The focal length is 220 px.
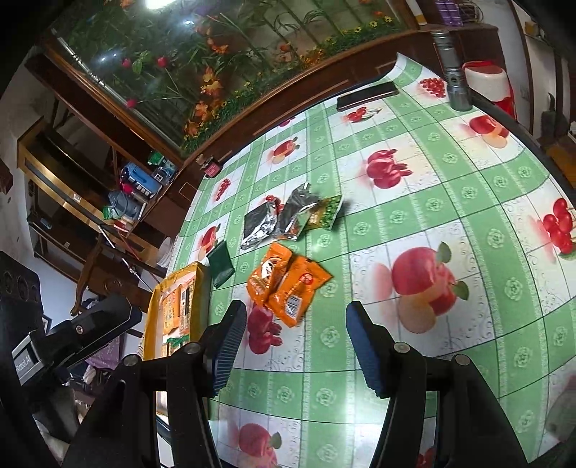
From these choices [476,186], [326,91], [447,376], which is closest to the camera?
[447,376]

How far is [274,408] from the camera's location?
21.2 centimetres

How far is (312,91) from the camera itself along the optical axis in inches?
40.87

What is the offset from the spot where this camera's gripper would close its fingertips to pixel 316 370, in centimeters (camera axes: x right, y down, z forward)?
(2.4, 9.6, 8.4)

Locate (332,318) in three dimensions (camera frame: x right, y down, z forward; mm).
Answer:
(43, 78, 234)

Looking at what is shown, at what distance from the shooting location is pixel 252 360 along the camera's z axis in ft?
0.867

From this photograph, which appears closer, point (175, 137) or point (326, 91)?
point (326, 91)

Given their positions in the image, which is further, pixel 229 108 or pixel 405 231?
pixel 229 108

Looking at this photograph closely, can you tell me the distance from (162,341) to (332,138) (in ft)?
1.875

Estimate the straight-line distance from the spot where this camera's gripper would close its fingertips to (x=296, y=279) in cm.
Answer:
13.0

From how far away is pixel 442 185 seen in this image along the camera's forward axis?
22.6 cm

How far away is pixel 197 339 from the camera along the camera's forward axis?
31.2cm

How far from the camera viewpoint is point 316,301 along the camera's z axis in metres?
0.257

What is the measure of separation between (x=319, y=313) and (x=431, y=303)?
0.409 ft

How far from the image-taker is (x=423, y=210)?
230mm

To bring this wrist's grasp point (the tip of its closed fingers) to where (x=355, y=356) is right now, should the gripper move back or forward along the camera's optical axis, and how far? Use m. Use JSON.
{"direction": "forward", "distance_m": 0.069}

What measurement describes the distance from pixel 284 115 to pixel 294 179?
3.293 feet

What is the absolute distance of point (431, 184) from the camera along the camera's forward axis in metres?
0.236

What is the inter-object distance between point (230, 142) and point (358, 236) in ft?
4.289

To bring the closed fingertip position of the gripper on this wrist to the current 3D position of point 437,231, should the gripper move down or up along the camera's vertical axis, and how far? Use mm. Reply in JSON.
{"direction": "up", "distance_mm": 55}

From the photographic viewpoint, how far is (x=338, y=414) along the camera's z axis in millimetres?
173

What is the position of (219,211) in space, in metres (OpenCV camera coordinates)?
(-0.187, -0.092, 0.531)

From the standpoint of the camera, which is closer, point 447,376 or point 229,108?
point 447,376

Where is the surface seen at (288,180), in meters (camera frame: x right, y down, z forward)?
(-0.011, -0.131, 0.416)

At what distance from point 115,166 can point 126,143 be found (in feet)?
1.668

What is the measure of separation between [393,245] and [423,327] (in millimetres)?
99

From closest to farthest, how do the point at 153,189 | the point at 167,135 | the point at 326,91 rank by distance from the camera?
the point at 326,91, the point at 167,135, the point at 153,189
